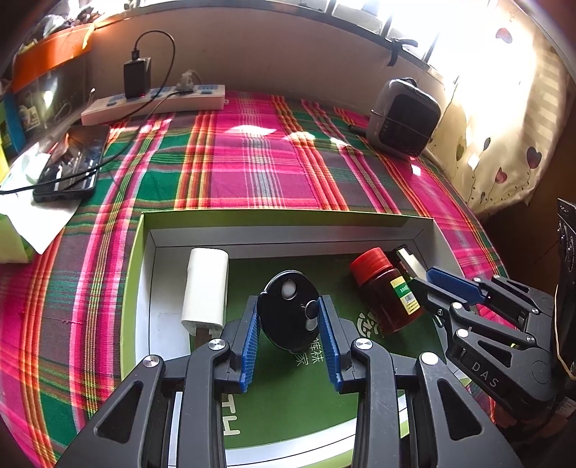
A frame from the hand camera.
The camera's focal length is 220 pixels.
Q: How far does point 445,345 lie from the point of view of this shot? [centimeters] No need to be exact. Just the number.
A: 14
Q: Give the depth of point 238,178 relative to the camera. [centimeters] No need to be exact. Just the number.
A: 20
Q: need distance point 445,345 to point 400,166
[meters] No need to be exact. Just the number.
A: 0.29
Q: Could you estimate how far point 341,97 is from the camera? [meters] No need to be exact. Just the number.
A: 0.42
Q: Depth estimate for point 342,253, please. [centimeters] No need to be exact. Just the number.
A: 17
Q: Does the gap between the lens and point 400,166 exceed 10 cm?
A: Yes
